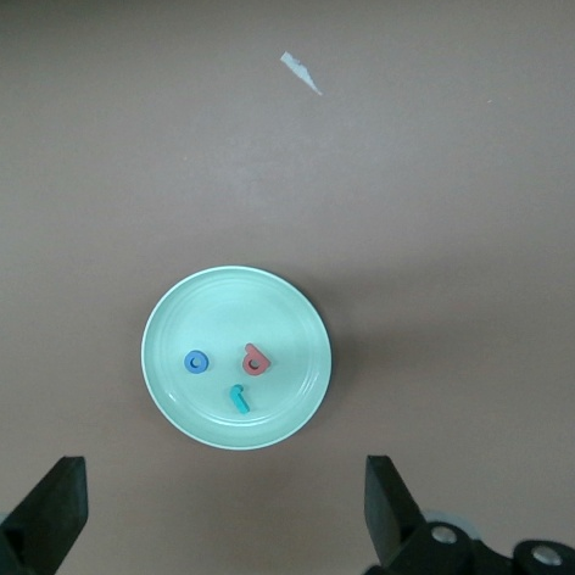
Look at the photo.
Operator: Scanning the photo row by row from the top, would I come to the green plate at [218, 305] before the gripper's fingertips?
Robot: yes
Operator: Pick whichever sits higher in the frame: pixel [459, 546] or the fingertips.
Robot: the fingertips
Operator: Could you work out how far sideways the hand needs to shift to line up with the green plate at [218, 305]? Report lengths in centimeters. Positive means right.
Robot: -3.1
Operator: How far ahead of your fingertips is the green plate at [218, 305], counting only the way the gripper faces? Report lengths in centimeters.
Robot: 33.8
